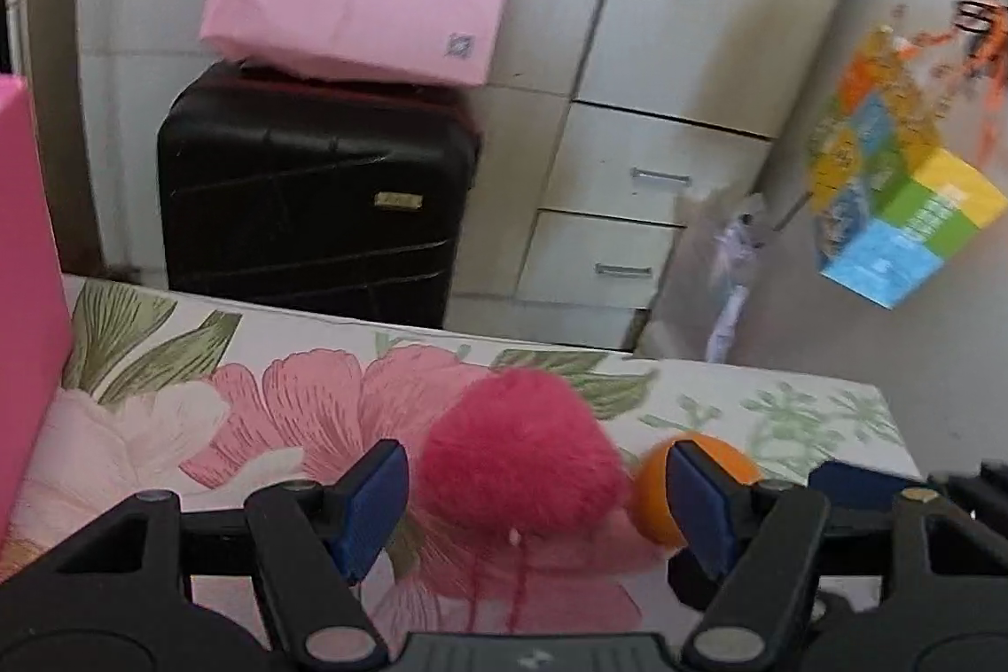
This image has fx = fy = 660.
From the gripper camera's point of view, where exactly is the orange egg-shaped sponge? Please answer with x, y, z in inches using the axes x right, y down, z forward.
Answer: (1.6, 2.8, 8.5)
Roughly where is the fluffy pink pompom relative to the camera, in inches? Use x right, y down, z forward for the axes and give x, y, z.
Answer: (-0.1, 1.9, 7.8)
